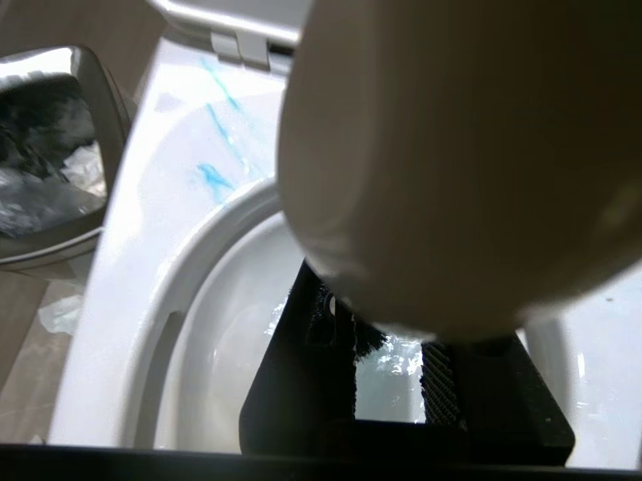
Operator: Which sits closer to the camera, the spot at pixel (105, 375) or the spot at pixel (219, 383), in this frame?
Robot: spot at pixel (105, 375)
Operator: Tell me the distance between the camera and the spot at pixel (579, 329). Give it in cm. No need to be exact.
Robot: 28
Operator: So how far away from us is the spot at pixel (639, 307) in this picture (cm)? No need to be exact.
Robot: 28
Operator: Does the gap between the lens and the spot at pixel (121, 302) exceed 50 cm? (yes/no)
Robot: no
Operator: From this vantage point, how far off is the spot at pixel (210, 106) (cm)? No need to be exact.
Robot: 32
Operator: Tell me how far into the scene the spot at pixel (175, 240) sits, measured from the camera. Give it in cm. No need to be exact.
Robot: 30
Operator: The spot at pixel (219, 383) and the spot at pixel (175, 240): distance (cm)? No need to be exact.
Robot: 15
Operator: What is the true 3D distance from the spot at pixel (105, 375) to the spot at pixel (579, 329) (cm)? No need to be exact.
Robot: 31
